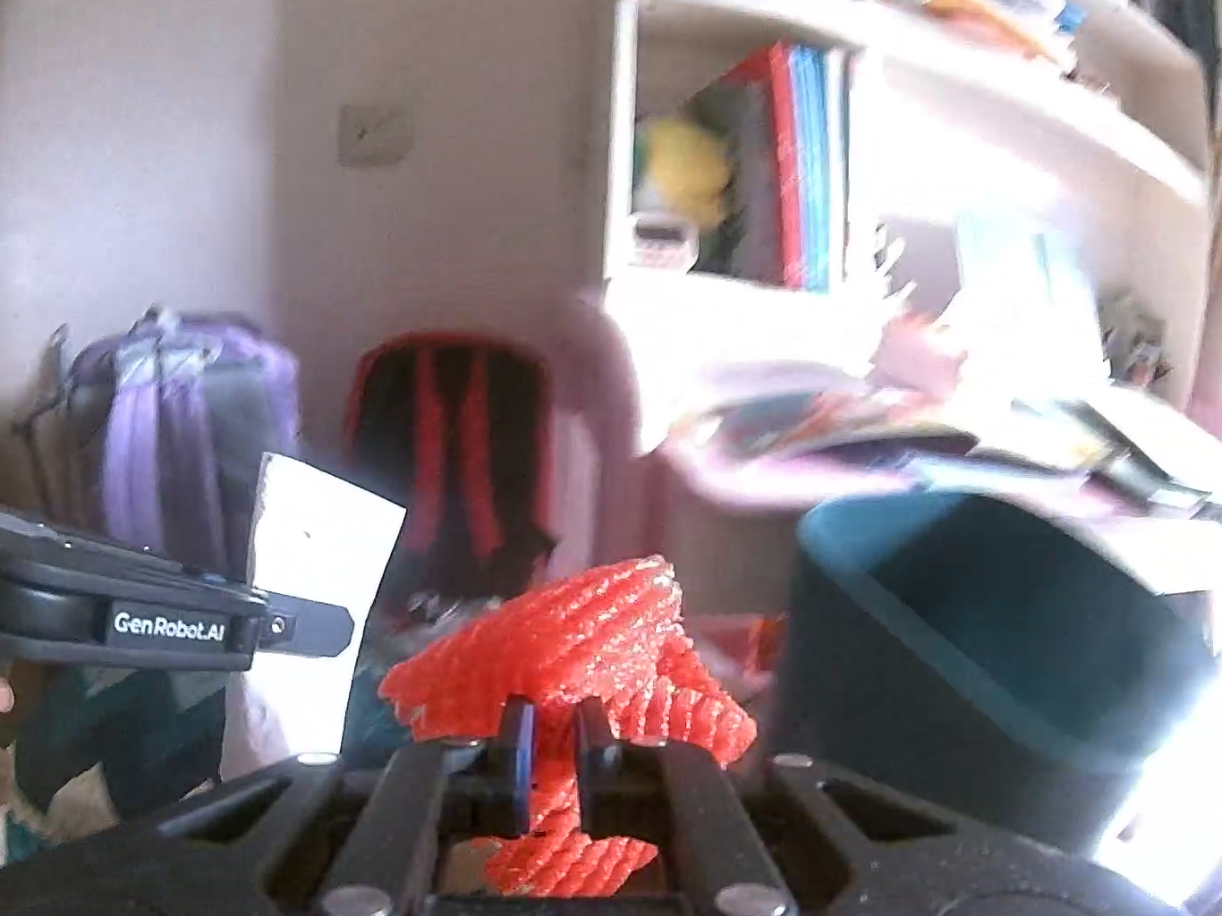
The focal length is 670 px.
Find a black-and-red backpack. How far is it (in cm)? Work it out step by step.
Location: (448, 417)
Edge pixels: (447, 334), (451, 597)
Size in pixels = √((451 - 447)² + (597 - 334)²) = 263 px
True size ≈ 34.3 cm
Depth = focal length × true size / size in pixels = 670 × 34.3 / 263 = 87.4 cm
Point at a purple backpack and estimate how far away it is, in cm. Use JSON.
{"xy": [175, 409], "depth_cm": 64.7}
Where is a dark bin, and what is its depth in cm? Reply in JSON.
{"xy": [961, 623], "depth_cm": 39.7}
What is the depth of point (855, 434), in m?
0.389
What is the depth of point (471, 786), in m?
0.089
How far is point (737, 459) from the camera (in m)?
0.399
